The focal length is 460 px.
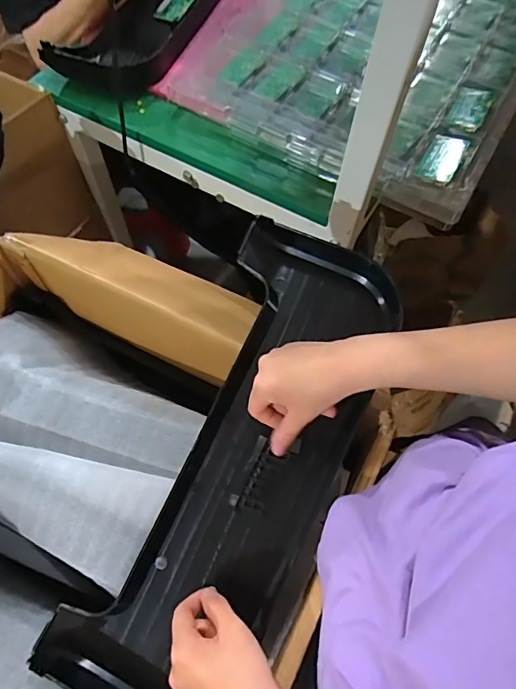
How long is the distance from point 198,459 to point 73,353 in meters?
0.280

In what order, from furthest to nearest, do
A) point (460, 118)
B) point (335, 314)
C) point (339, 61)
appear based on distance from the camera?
point (339, 61) > point (460, 118) > point (335, 314)

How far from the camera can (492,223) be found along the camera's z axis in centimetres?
141.2

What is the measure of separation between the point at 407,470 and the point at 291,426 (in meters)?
0.111

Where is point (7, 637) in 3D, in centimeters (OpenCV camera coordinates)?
(-25.0, 29.2, 42.8)

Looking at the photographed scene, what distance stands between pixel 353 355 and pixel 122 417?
0.874 feet

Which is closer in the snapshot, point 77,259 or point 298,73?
point 77,259

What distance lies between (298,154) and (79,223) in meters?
0.575

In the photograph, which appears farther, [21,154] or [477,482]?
[21,154]

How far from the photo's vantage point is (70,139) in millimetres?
832

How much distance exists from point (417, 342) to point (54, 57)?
0.713m

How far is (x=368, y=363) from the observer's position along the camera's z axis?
1.315ft

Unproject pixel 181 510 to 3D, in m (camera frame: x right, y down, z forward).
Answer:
(-0.079, 0.171, 0.457)

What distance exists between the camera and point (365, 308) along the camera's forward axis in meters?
0.505

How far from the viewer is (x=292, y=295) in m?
0.518

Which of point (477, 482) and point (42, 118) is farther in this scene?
point (42, 118)

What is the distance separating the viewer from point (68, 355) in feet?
2.008

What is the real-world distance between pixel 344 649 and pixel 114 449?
29.8 centimetres

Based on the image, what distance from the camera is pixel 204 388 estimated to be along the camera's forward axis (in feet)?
2.066

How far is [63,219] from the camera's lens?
0.996 m

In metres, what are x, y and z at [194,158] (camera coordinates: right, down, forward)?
(-0.098, -0.280, 0.702)

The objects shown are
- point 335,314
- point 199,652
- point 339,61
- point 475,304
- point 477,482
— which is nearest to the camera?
point 477,482

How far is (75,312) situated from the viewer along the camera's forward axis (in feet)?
2.137
